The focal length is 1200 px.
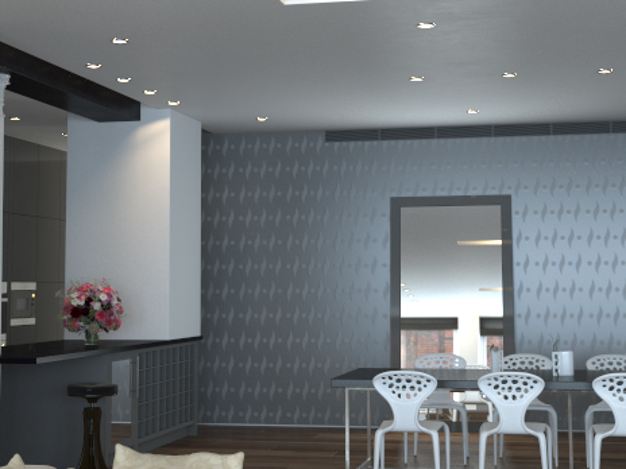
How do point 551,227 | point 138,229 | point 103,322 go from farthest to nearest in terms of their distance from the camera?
point 551,227
point 138,229
point 103,322

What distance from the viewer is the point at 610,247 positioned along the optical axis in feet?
38.1

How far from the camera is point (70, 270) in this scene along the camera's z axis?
10.8 m

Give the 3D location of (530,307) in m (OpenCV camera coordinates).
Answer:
(2.13, 0.71, 11.75)

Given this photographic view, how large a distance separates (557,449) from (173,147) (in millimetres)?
4270

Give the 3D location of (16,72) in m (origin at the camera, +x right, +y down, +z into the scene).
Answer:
(-2.07, -1.14, 8.30)

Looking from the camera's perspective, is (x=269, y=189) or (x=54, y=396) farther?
(x=269, y=189)

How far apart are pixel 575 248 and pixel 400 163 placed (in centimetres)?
192

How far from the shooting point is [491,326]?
11.7 meters

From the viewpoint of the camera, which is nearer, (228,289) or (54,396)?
(54,396)

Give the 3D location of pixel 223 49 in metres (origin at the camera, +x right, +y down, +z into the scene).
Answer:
(-0.61, -1.26, 8.04)

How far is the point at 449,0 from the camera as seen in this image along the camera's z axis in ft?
22.0

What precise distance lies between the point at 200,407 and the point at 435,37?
19.5 ft

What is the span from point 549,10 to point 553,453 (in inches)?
167

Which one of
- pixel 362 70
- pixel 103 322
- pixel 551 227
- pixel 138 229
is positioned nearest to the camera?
pixel 362 70

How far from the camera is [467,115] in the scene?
11.2m

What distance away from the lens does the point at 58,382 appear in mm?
9352

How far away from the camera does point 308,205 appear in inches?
482

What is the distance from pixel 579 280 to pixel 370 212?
2.16 meters

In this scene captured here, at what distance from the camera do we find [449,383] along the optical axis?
8.53m

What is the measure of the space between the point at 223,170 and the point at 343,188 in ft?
4.23

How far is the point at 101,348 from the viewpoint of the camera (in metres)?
9.17
